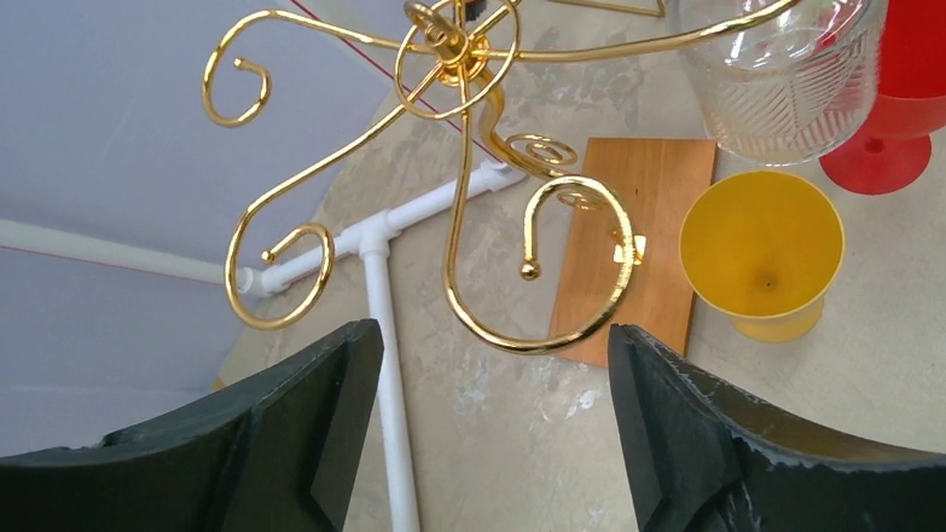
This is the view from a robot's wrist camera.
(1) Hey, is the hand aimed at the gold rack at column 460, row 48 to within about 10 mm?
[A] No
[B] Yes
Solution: [A] No
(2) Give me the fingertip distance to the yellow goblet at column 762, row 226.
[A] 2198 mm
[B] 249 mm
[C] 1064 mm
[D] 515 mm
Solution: [B] 249 mm
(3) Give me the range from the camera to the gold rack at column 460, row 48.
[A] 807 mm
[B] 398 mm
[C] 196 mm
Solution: [C] 196 mm
